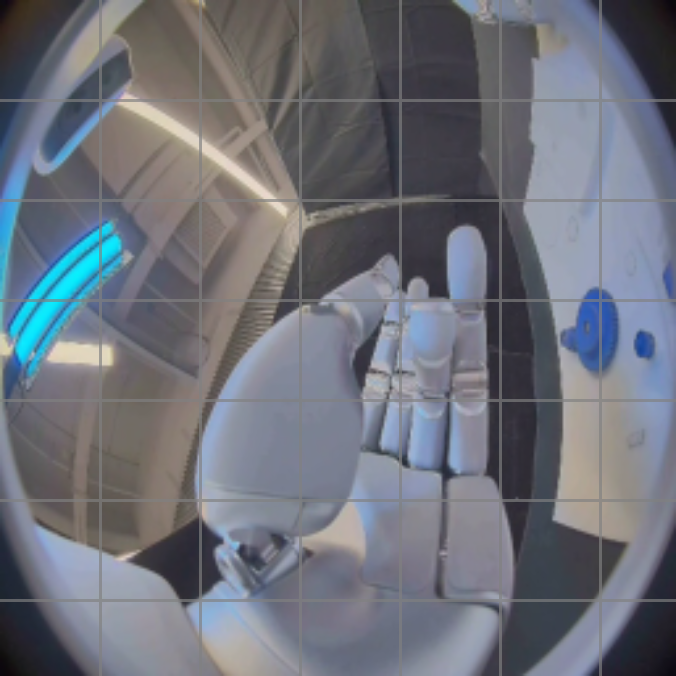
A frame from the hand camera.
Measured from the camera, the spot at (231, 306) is 148 cm away.
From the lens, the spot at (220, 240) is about 158 cm away.
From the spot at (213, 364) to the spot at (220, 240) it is 102 cm.
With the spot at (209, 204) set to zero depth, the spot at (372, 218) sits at -29 cm.
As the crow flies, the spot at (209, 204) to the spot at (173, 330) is 98 cm.
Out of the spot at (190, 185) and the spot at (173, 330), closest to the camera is the spot at (190, 185).
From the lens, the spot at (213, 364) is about 127 cm away.
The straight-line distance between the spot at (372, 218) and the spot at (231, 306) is 126 cm.
